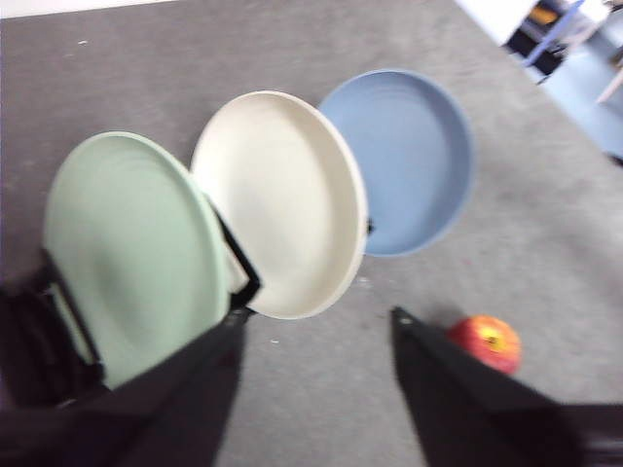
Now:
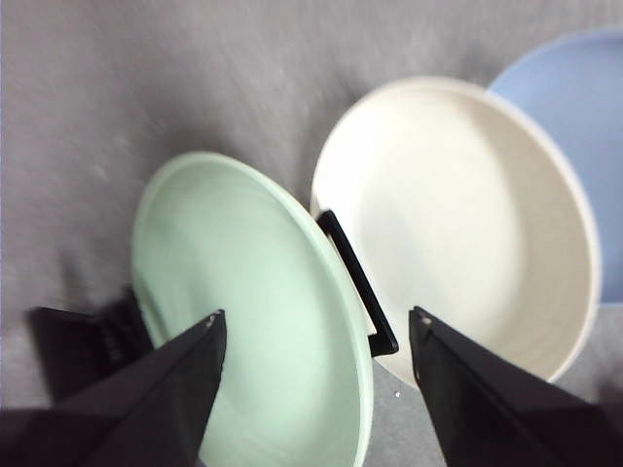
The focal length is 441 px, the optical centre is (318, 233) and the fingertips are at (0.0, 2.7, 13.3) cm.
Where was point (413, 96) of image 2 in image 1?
[252, 104]
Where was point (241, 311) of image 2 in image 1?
[136, 265]
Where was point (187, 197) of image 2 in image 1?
[88, 180]
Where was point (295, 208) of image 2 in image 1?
[175, 162]
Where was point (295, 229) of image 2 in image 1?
[176, 181]
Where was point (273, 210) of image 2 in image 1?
[156, 166]
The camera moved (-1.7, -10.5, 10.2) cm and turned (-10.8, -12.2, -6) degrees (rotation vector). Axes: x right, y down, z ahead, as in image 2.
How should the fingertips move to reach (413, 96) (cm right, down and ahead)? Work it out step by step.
Match in image 1: (252, 104)
Lens distortion: small
Without the rotation = (252, 104) rotated by (10.8, 12.2, 6) degrees = (365, 7)
Parallax in y = 7 − 96 = -89 px
Pixels from centre = 7 − 233 = -226 px
Depth = (focal length × move down − pixels from centre × move ahead) ÷ parallax = (441 × (-10.5) − (-226) × 10.2) ÷ (-89) = (-4630.5 − (-2305.2)) ÷ (-89) = -2325.3 ÷ (-89) = 26.1 cm
Right of the camera = (x − centre x) × depth ÷ focal length = (413 − 318) × 26.1 ÷ 441 = 5.6 cm
Down from the camera = (y − centre y) × depth ÷ focal length = (96 − 233) × 26.1 ÷ 441 = -8.1 cm
From the fingertips = (right, down, depth) − fingertips = (5.6, -8.1, 26.1) − (0.0, 2.7, 13.3) = (5.6, -10.8, 12.8) cm
Would the fingertips close on that exact spot? no
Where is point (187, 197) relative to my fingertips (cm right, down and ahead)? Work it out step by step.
Match in image 1: (88, 180)
Lens distortion: small
Without the rotation = (88, 180) rotated by (10.8, 12.2, 6) degrees = (200, 82)
Parallax in y = 82 − 197 = -115 px
Pixels from centre = 82 − 233 = -151 px
Depth = (focal length × move down − pixels from centre × move ahead) ÷ parallax = (441 × (-10.5) − (-151) × 10.2) ÷ (-115) = (-4630.5 − (-1540.2)) ÷ (-115) = -3090.3 ÷ (-115) = 26.9 cm
Right of the camera = (x − centre x) × depth ÷ focal length = (187 − 318) × 26.9 ÷ 441 = -8.0 cm
Down from the camera = (y − centre y) × depth ÷ focal length = (197 − 233) × 26.9 ÷ 441 = -2.2 cm
From the fingertips = (right, down, depth) − fingertips = (-8.0, -2.2, 26.9) − (0.0, 2.7, 13.3) = (-8.0, -4.9, 13.6) cm
Would the fingertips close on that exact spot? no
